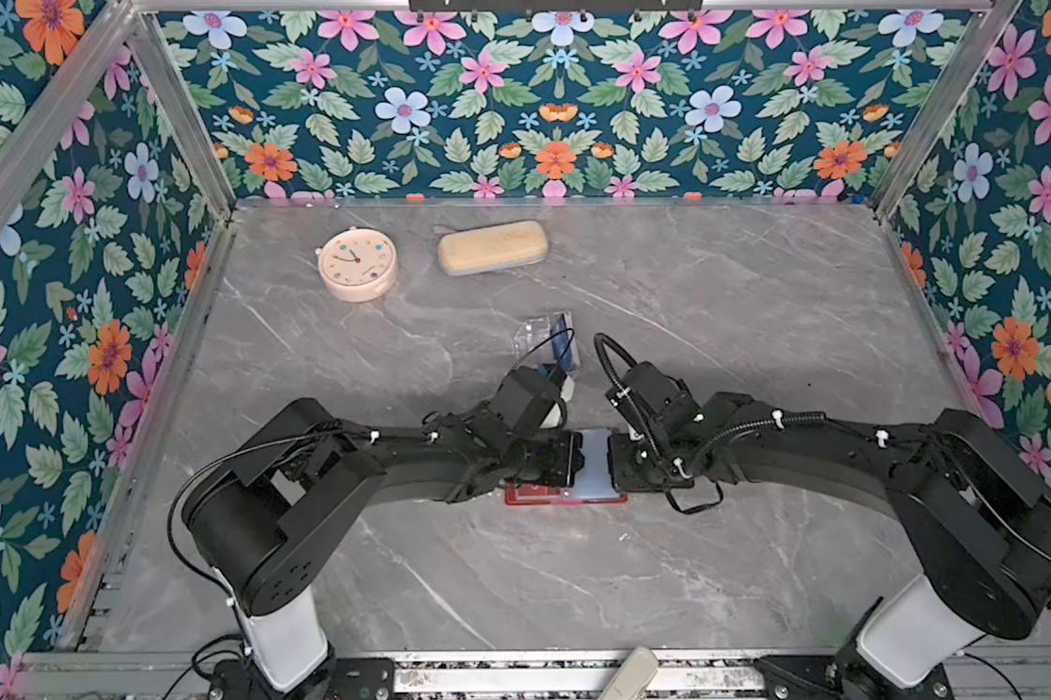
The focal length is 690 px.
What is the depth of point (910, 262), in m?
1.202
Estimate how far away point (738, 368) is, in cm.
102.1
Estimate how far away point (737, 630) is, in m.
0.806
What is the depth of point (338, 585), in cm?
83.9
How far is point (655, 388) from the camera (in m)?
0.732
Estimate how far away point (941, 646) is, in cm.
56.2
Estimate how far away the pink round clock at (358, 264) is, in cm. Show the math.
Real size ≈ 12.8 cm
Endpoints: (318, 264), (397, 264)
Size in pixels = 397 - 318 = 79 px
Depth = focal length * real size / size in pixels = 690 * 12.8 / 79 = 111.8 cm
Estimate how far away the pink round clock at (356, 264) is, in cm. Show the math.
Real size ≈ 13.3 cm
Endpoints: (356, 225), (356, 303)
Size in pixels = 303 - 225 = 78 px
Depth = focal length * real size / size in pixels = 690 * 13.3 / 78 = 117.7 cm
